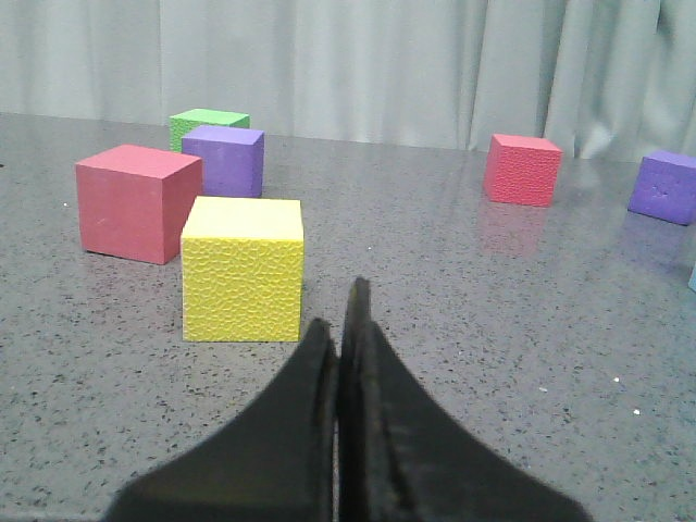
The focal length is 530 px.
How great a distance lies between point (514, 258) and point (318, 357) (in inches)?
13.91

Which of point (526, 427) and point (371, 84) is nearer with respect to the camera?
point (526, 427)

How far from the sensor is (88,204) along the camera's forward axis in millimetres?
351

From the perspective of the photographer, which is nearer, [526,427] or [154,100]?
[526,427]

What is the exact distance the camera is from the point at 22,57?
73.1 centimetres

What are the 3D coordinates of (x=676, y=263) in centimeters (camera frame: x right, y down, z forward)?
(27.1, 2.2, 44.4)

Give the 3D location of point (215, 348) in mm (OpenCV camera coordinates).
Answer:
(-69, 58, 276)

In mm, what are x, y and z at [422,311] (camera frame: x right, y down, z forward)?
(46, 46, 331)

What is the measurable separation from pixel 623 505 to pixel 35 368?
25.9cm

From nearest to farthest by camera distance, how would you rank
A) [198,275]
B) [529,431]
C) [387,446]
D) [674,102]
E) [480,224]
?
[387,446], [529,431], [198,275], [480,224], [674,102]

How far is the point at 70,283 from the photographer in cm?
32.5

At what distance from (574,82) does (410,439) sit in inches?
31.41

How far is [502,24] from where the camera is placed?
71.7cm

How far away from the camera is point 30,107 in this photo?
29.63 inches

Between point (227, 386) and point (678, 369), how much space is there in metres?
0.243

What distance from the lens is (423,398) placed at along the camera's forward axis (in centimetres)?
8.2

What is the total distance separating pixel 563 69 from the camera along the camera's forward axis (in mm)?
753

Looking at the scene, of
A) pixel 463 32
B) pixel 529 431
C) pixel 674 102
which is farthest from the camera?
pixel 674 102

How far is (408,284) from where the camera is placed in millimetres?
364

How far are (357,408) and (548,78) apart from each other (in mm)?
775

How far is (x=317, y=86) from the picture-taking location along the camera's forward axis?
754mm

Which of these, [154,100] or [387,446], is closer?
[387,446]

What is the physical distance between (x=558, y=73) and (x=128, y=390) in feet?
2.338
